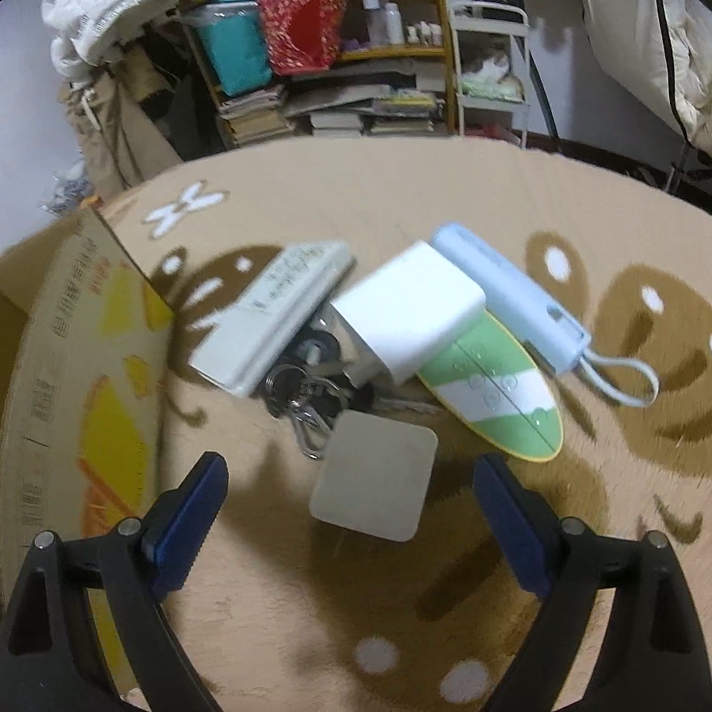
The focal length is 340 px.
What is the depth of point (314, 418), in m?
0.17
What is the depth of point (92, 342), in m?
0.13
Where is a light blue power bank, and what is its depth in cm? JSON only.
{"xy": [511, 302], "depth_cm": 16.0}
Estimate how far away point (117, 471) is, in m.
0.14
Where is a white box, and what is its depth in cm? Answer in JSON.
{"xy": [407, 313], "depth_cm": 15.9}
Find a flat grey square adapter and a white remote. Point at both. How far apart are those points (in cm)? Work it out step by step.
Flat grey square adapter: pixel (374, 482), depth ≈ 13.5 cm
White remote: pixel (274, 313), depth ≈ 17.3 cm
Offset across the image ≈ 9.1 cm
Depth offset = 17.3 - 13.5 = 3.8 cm
Straight-line distance = √(offset across the image² + depth offset²) = √(9.1² + 3.8²) = 9.9 cm
